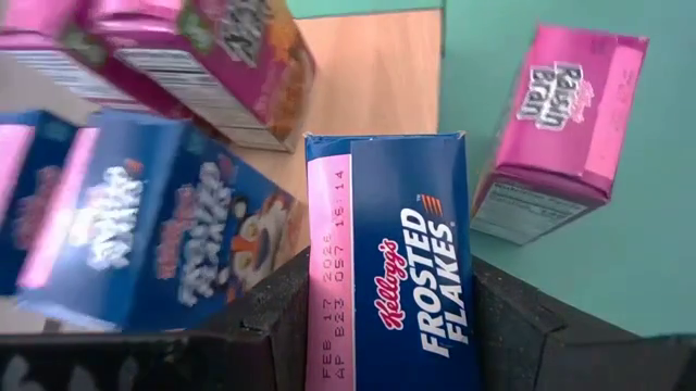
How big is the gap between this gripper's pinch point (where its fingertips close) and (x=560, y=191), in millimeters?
74

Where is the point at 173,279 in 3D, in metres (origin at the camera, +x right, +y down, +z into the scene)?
(-0.061, 0.028, 0.120)

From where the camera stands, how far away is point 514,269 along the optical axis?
232 mm

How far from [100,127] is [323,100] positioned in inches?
5.95

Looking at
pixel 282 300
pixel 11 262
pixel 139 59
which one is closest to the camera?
pixel 282 300

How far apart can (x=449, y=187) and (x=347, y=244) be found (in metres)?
0.027

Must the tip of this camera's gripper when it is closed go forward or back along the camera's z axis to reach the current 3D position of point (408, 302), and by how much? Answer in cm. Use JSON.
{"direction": "back", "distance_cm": 3.3}

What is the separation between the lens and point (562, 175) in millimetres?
125

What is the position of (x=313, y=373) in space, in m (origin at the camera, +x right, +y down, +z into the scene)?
(-0.008, 0.039, 0.078)

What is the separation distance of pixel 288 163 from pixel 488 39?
187 millimetres

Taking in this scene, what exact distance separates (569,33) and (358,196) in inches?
4.70

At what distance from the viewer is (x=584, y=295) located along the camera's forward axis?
0.220 meters

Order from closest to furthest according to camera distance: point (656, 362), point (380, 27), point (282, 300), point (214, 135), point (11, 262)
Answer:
point (656, 362) < point (282, 300) < point (11, 262) < point (214, 135) < point (380, 27)

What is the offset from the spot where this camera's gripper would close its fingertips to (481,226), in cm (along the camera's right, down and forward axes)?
(7.3, -0.2, 11.5)

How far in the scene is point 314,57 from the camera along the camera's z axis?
10.06 inches

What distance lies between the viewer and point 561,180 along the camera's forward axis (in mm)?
126

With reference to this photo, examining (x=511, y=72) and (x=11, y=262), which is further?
(x=511, y=72)

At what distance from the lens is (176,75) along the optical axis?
15.7cm

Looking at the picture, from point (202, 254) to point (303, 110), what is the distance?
13.5cm

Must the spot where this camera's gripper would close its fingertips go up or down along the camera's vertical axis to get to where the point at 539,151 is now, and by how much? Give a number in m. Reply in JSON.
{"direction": "up", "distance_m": 0.036}

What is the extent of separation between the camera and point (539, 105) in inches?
5.19

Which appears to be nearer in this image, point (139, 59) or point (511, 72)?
point (139, 59)

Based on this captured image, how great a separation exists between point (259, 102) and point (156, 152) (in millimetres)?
84

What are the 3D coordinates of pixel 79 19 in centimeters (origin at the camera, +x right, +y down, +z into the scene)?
(-11.2, -7.5, 14.4)

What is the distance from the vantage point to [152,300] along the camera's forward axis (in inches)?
4.43

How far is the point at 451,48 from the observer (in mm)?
282

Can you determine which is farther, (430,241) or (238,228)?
(238,228)
